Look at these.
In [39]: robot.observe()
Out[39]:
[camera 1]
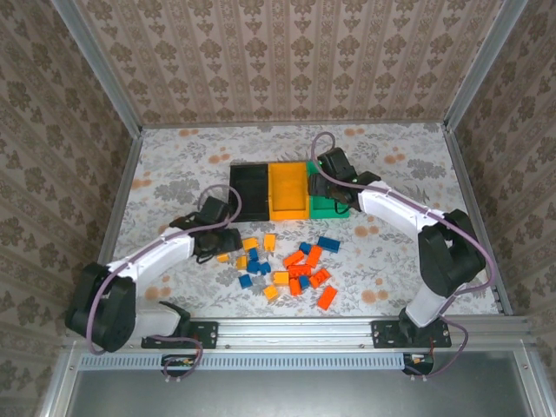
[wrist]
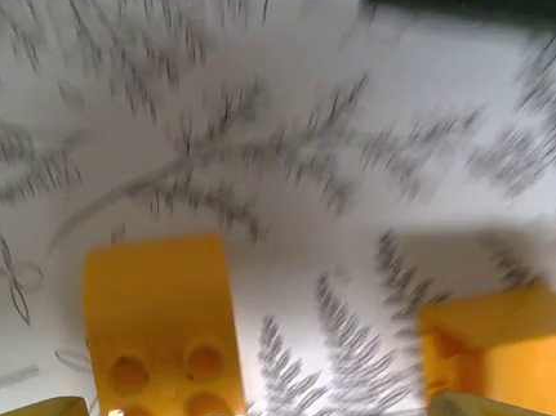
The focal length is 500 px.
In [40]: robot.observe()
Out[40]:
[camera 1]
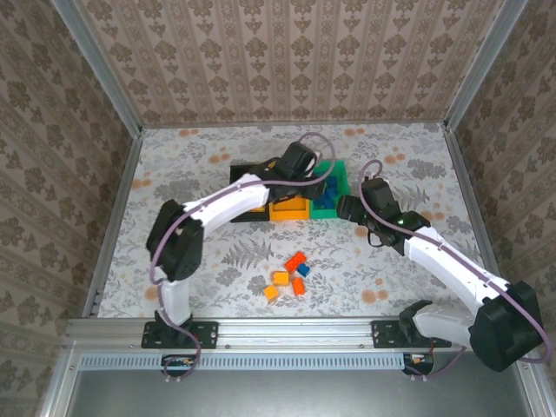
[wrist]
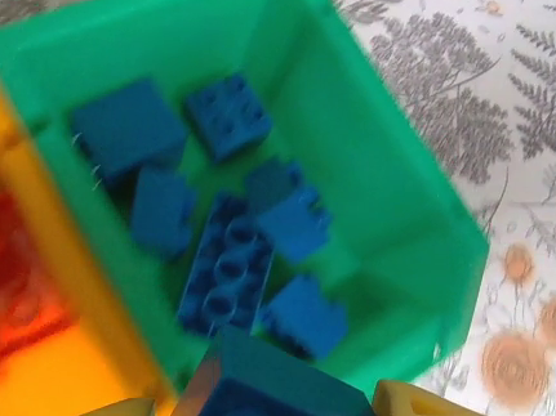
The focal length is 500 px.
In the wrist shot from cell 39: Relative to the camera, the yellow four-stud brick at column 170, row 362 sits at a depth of 0.101m.
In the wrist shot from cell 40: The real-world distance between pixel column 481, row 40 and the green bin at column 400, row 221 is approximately 0.170m.
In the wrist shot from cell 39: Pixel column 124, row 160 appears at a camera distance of 0.118m.
